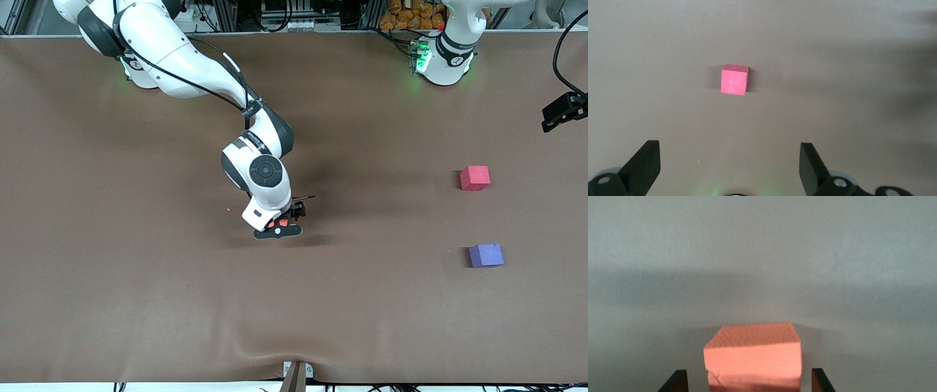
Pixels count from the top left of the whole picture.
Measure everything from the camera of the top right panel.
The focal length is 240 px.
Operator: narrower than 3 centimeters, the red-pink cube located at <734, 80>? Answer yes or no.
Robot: no
